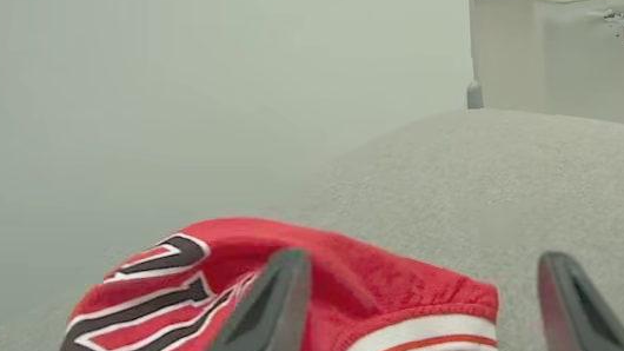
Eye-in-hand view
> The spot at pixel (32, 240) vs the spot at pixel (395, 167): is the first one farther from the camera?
Yes
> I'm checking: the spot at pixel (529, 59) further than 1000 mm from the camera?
Yes
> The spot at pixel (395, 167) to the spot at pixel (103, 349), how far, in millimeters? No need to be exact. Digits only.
376
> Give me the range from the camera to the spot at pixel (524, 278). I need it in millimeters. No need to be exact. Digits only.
328
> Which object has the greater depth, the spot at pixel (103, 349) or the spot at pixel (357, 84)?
spot at pixel (357, 84)
